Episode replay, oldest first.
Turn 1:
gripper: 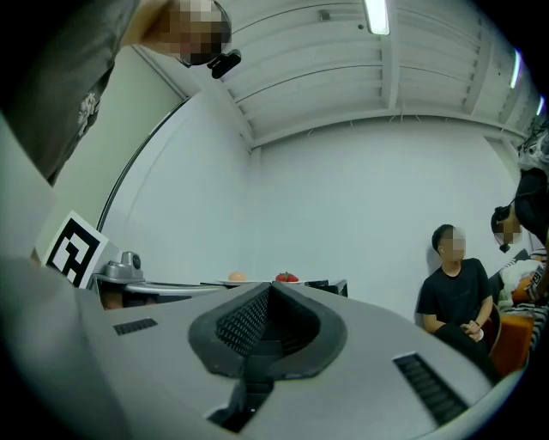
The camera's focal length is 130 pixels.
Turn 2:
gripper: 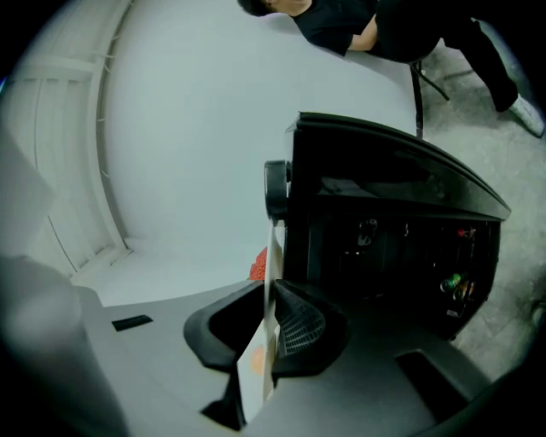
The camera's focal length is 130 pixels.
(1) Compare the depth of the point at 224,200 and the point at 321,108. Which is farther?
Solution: The point at 224,200.
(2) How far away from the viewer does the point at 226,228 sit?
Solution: 89.1cm.
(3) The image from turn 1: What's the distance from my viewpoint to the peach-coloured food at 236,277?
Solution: 35.0cm.
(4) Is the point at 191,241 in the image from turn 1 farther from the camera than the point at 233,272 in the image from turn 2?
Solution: No.
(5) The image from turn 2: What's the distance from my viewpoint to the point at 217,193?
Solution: 79.0cm.
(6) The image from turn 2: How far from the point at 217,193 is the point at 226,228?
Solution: 25.8cm.
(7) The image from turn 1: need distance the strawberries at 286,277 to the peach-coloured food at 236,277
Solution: 15.0cm.
